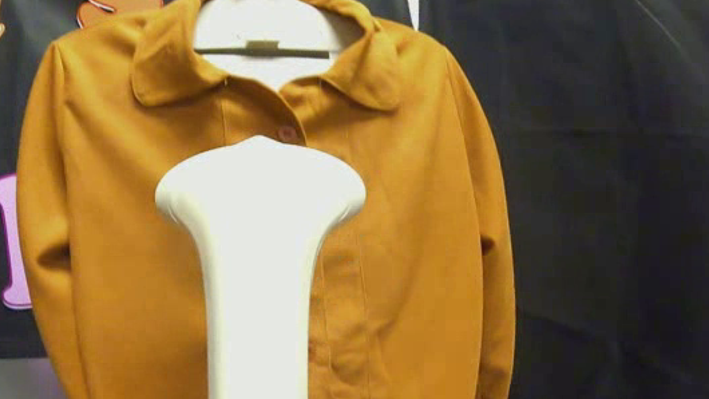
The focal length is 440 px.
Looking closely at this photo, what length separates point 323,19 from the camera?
0.40 m

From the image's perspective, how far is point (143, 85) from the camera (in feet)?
1.03

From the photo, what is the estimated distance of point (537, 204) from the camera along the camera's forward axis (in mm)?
810

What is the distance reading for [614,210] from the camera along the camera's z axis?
2.113ft

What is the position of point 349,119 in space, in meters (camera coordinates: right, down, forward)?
(-0.002, -0.079, 0.375)

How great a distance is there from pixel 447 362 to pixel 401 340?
0.180ft

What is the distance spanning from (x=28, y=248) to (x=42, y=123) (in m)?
0.12

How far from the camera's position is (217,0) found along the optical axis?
37.1 cm

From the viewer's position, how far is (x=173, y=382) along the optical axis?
11.06 inches

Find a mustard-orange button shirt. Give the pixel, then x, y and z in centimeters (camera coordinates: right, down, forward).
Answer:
(400, 296), at (4.2, 9.4, 37.1)

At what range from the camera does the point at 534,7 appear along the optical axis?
79.5 centimetres

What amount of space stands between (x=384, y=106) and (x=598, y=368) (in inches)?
23.63

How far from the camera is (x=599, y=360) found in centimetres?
61.2

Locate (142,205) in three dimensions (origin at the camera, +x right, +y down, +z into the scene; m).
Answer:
(-0.157, 0.001, 0.303)

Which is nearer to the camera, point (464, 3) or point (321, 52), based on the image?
point (321, 52)

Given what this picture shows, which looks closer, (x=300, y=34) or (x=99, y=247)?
(x=99, y=247)

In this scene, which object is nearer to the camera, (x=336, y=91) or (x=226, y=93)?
(x=226, y=93)

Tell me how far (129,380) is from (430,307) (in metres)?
0.27
